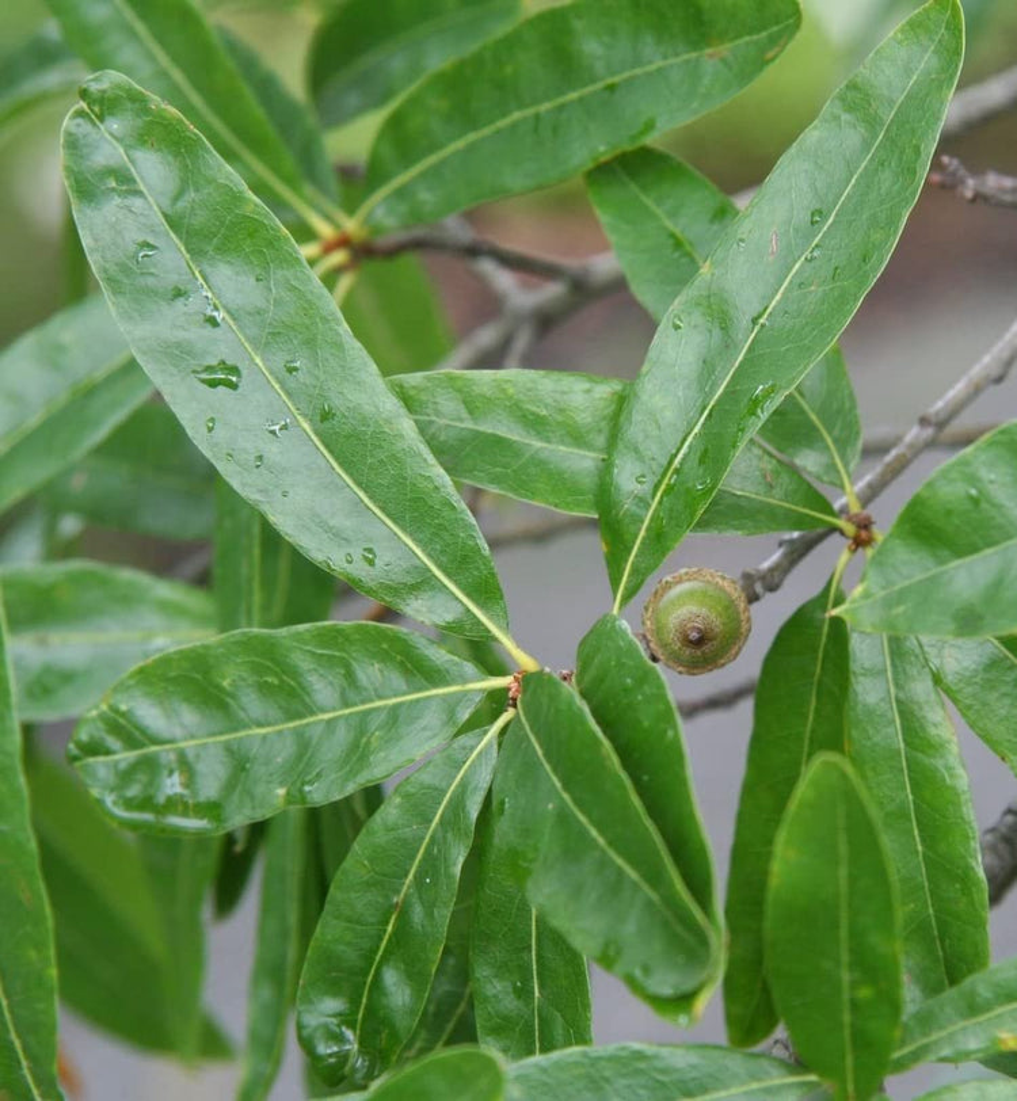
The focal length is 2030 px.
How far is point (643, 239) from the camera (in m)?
0.30
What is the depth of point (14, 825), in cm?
28.4
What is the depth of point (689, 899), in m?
0.22
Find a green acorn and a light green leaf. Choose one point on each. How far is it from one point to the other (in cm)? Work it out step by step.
Green acorn: at (696, 620), depth ≈ 26.3 cm
Light green leaf: at (267, 362), depth ≈ 26.7 cm
Gap in the image plane ≈ 6.5 cm
Depth gap = 26.7 - 26.3 = 0.4 cm
Straight-line distance = sqrt(gap in the image plane^2 + depth gap^2) = sqrt(6.5^2 + 0.4^2) = 6.5 cm
